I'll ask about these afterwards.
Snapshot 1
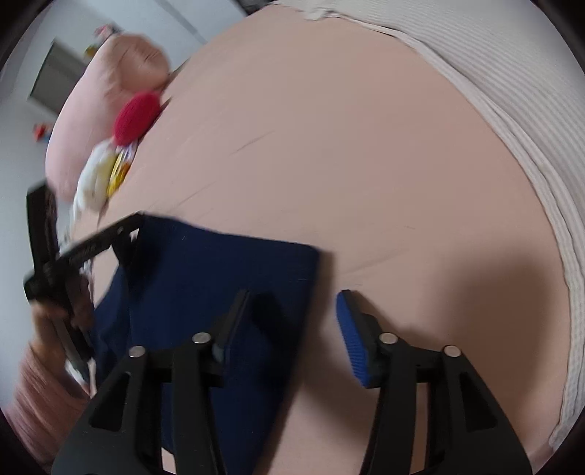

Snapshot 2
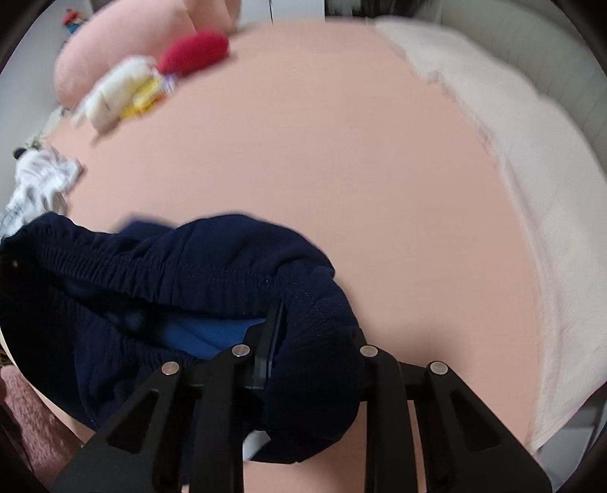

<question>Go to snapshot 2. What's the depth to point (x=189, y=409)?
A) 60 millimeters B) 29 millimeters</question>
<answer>A</answer>
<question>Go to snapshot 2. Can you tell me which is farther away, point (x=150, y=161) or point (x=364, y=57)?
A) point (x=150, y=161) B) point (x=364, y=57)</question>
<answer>B</answer>
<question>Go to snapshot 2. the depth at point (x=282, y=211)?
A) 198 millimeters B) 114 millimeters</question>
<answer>A</answer>
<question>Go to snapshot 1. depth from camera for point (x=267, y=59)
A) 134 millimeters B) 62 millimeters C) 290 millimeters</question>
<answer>C</answer>
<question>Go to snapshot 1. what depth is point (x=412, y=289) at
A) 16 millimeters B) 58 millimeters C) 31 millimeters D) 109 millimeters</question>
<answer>D</answer>
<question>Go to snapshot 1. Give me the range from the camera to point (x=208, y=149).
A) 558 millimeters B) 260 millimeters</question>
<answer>B</answer>
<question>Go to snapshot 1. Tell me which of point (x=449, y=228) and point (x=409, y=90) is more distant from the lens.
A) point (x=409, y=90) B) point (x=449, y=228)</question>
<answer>A</answer>
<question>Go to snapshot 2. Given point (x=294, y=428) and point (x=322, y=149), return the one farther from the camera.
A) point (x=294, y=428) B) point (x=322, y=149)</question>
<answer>B</answer>
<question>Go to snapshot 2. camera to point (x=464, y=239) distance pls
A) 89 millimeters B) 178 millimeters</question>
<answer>B</answer>
